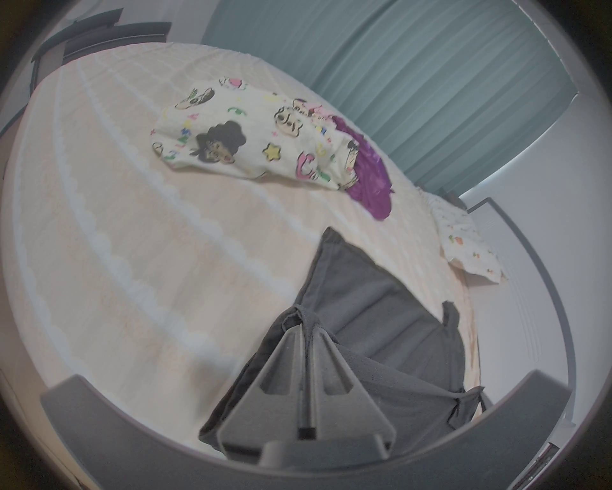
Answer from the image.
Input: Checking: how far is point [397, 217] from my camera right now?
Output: about 42.3 centimeters
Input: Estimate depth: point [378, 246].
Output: about 28.3 centimeters
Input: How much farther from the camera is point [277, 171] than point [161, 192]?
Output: about 6.9 centimeters
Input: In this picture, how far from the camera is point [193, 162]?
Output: about 14.4 centimeters
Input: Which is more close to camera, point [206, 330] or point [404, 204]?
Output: point [206, 330]
